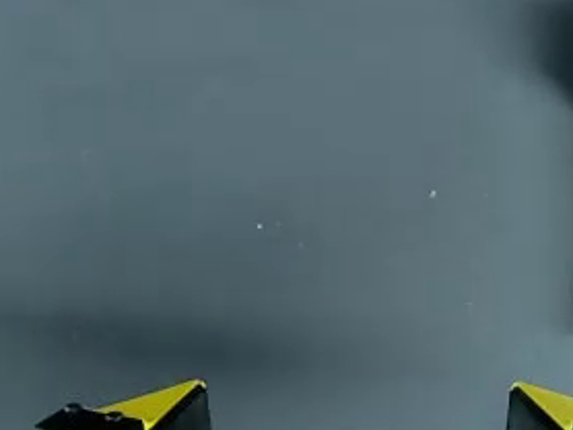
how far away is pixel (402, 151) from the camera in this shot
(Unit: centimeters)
24.3

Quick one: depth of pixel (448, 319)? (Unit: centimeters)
23.0

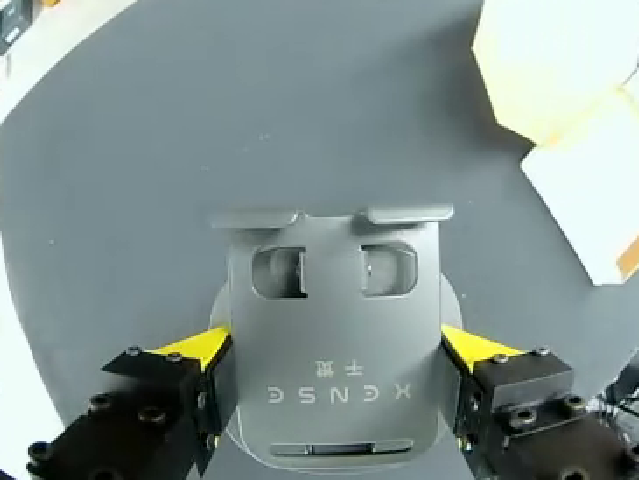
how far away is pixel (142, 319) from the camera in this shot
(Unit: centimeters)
32.2

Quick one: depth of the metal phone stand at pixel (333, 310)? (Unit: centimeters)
10.0

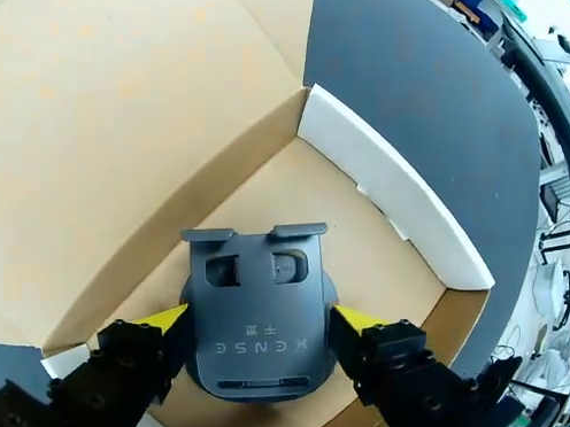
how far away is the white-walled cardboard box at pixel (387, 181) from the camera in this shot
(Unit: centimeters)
11.0

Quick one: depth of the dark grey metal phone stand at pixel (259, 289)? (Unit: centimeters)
9.4

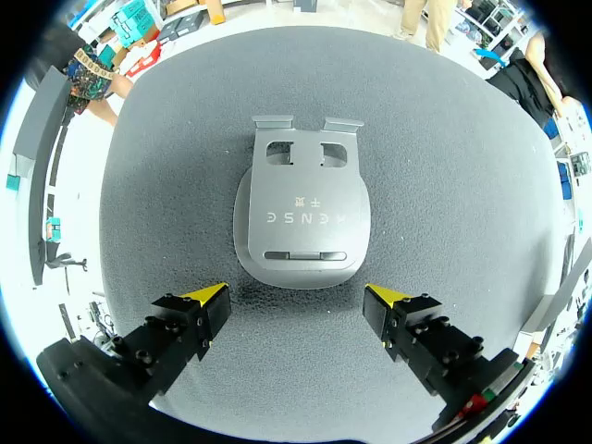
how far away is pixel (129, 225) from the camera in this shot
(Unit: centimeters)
11.3

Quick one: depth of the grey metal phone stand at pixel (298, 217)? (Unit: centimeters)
9.8

